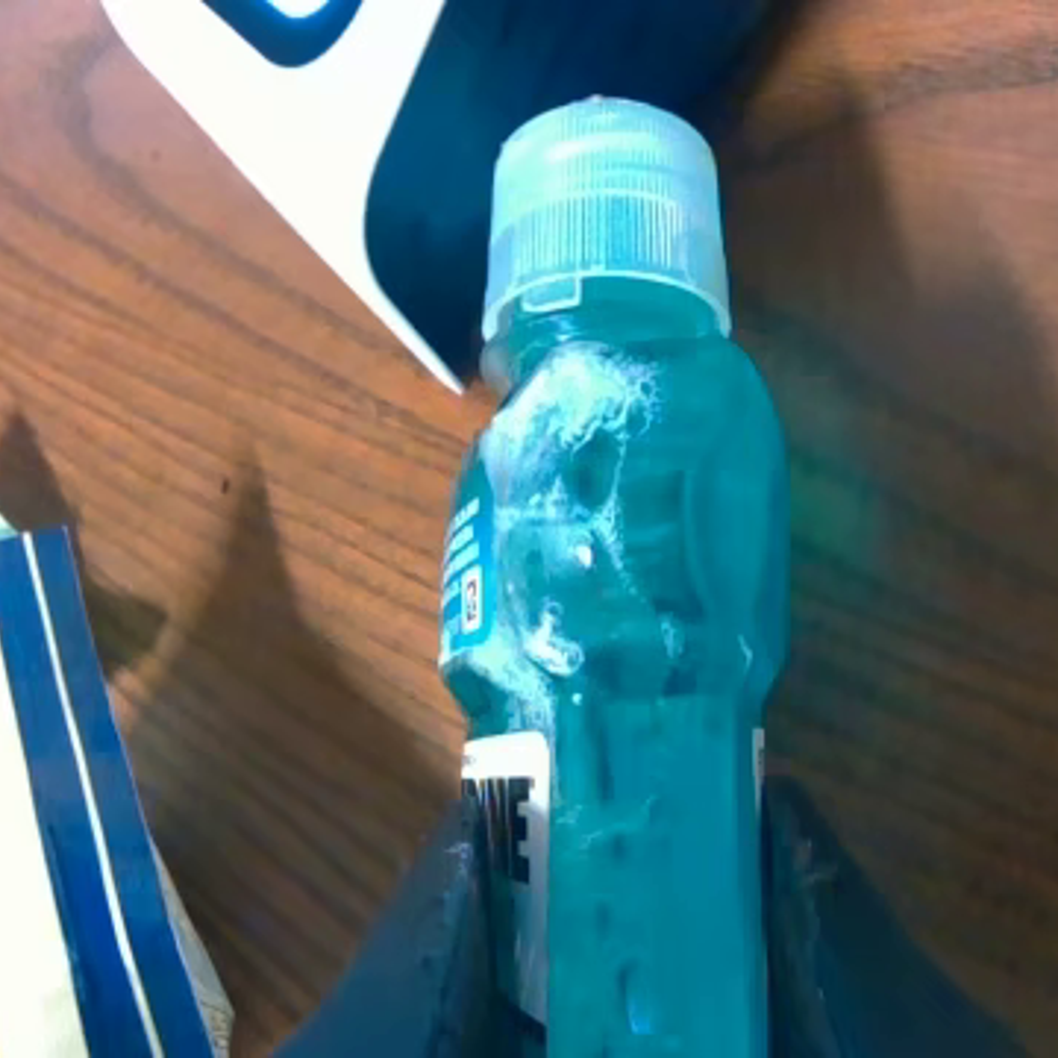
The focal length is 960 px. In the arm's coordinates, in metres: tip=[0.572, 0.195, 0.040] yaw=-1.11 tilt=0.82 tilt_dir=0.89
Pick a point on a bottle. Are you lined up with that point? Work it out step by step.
Bottle: at (612, 592)
Spot straight below the gripper: (591, 874)
Offset right in the image ≈ 0.012 m
Offset up in the image ≈ 0.023 m
Image right, in the arm's axes = (cos(yaw), sin(yaw)) = (cos(-1.11), sin(-1.11)) = (0.445, -0.896)
Image up, in the arm's axes = (-sin(yaw), cos(yaw)) = (0.896, 0.445)
Move = offset right · image right + offset up · image up = 0.012 · (0.445, -0.896) + 0.023 · (0.896, 0.445) = (0.026, -0.001) m
New position = tip + move = (0.572, 0.195) + (0.026, -0.001) = (0.598, 0.194) m
Distance to move = √(0.026² + (-0.001)²) = 0.026 m
Lined up (within 0.02 m)? 0.026 ≥ 0.02, so no
